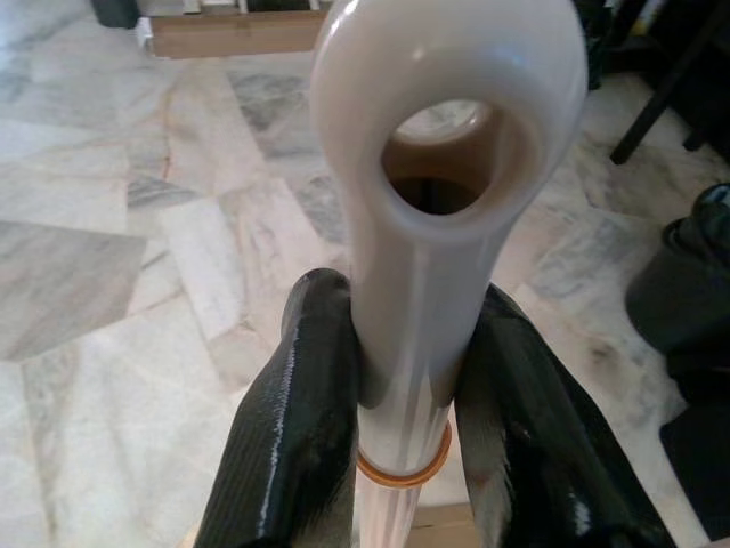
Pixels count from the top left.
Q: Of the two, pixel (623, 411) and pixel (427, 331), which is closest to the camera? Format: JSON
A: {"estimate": "pixel (427, 331)"}
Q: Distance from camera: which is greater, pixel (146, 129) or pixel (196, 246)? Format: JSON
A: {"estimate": "pixel (146, 129)"}
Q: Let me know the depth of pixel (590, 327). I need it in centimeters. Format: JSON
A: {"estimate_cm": 97.9}
